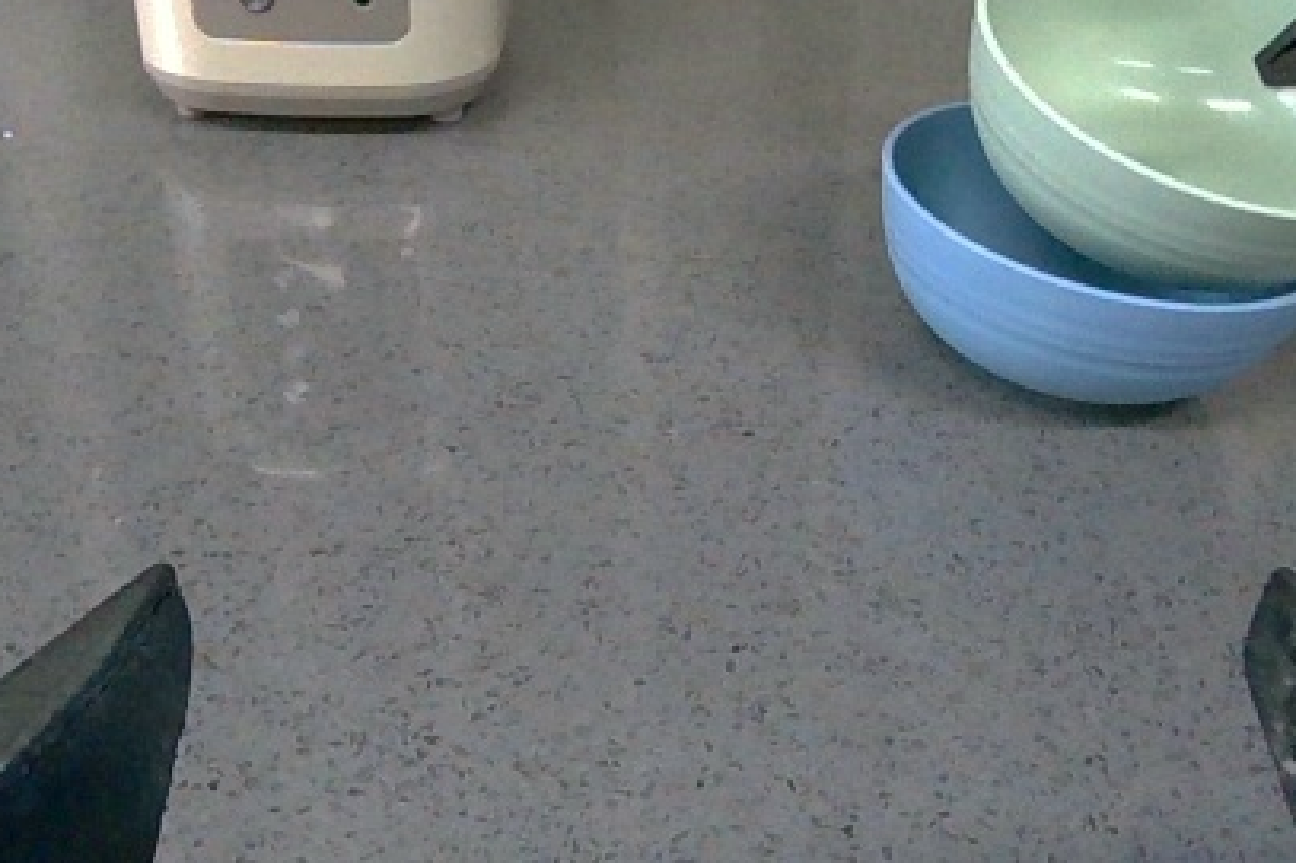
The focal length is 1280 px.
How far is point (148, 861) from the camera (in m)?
0.093
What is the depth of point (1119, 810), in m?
0.264
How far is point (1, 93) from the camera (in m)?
0.573
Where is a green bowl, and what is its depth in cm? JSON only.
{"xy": [1173, 11], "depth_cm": 42.2}
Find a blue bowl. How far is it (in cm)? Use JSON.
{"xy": [1030, 310], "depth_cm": 34.9}
